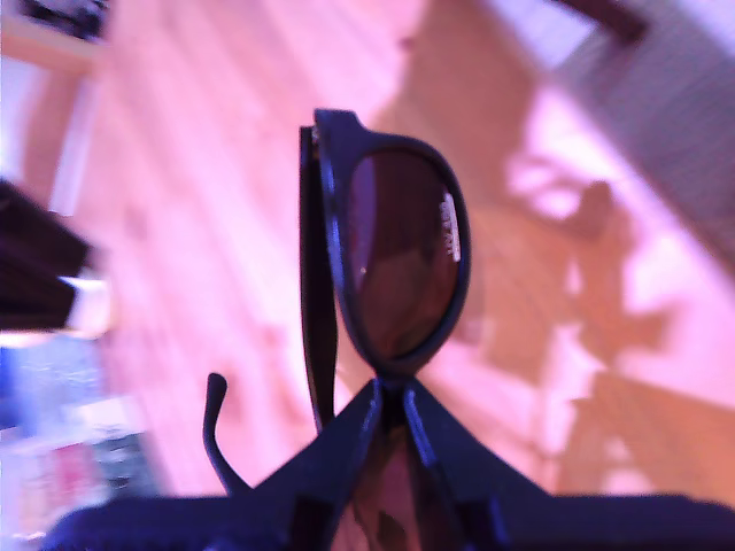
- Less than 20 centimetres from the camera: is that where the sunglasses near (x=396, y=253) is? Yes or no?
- Yes.
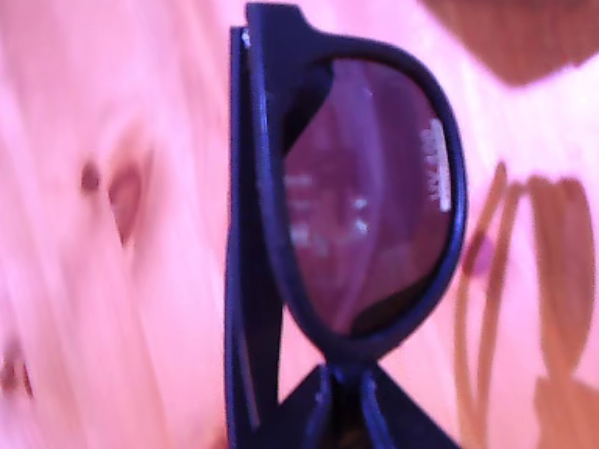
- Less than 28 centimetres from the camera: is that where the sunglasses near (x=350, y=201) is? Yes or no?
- Yes.
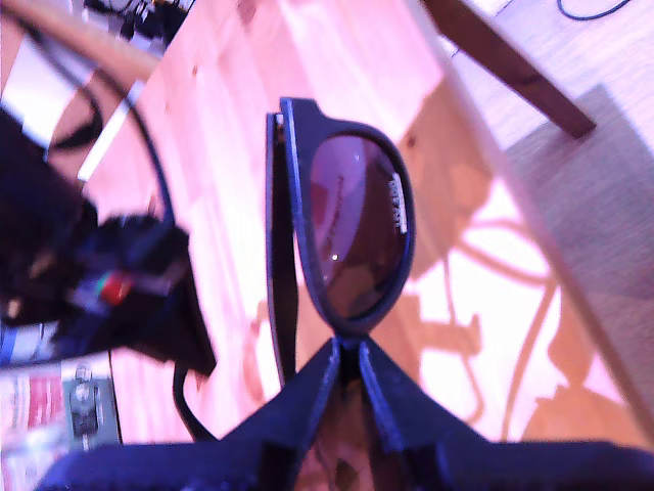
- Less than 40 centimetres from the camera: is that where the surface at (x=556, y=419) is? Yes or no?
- Yes.
